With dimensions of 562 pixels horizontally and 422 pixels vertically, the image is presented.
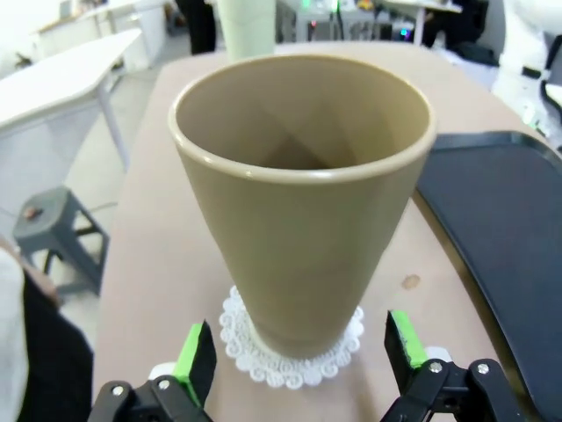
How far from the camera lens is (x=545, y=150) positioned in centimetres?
32.7

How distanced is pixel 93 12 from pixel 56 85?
260.7 centimetres

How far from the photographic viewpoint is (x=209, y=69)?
53.4 cm

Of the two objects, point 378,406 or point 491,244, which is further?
point 491,244

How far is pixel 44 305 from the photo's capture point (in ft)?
0.991

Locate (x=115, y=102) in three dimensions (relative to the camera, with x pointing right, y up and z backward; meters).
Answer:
(-1.508, 1.037, -2.534)

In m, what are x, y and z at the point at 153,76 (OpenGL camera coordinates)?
(-1.290, 1.405, -2.860)

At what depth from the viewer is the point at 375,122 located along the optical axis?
0.120 m

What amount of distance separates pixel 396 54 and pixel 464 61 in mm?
1606

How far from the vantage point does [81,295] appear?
1.156 metres

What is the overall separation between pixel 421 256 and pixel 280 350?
0.136m

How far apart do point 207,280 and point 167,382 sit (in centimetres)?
14.6

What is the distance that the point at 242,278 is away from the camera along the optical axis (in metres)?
0.120

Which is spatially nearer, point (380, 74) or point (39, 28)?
point (380, 74)

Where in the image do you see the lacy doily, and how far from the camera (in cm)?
(293,371), 18.4 cm

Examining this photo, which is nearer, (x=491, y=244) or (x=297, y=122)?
(x=297, y=122)

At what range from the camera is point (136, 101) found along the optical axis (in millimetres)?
2476

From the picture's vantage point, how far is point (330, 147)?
14.0 centimetres
